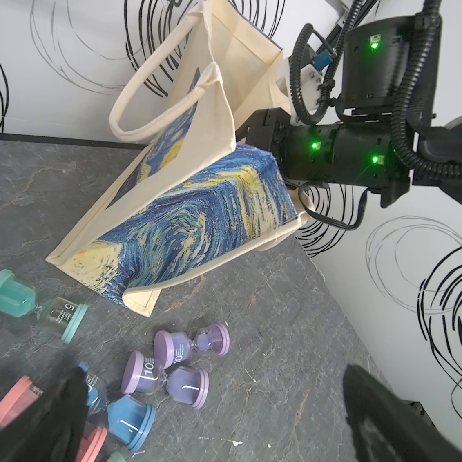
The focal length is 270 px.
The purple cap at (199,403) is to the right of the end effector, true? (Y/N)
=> N
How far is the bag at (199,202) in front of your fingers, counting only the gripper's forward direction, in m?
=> 0.211 meters
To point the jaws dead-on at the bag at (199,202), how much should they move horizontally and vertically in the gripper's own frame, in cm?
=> left 1.7 centimeters, down 3.1 centimeters
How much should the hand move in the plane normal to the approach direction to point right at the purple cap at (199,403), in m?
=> left 0.019 meters, down 0.256 meters
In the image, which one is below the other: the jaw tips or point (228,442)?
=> point (228,442)
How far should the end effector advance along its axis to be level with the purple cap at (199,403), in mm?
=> 145 millimeters
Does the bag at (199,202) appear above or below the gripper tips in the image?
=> above
